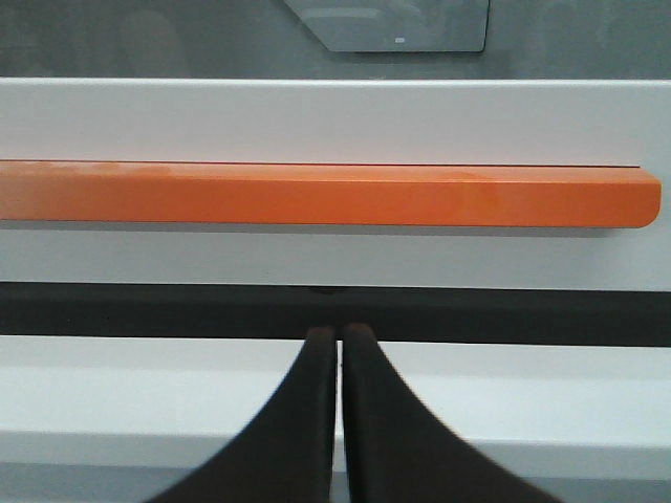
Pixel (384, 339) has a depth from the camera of 27.5 cm.
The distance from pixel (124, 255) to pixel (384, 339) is 14.0 cm.
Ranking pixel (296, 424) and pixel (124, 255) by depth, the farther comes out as pixel (124, 255).
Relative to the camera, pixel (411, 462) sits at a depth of 6.4 cm.
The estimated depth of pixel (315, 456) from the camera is 6.6 cm.
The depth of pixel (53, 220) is 23.3 cm.
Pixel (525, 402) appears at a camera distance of 23.6 cm.
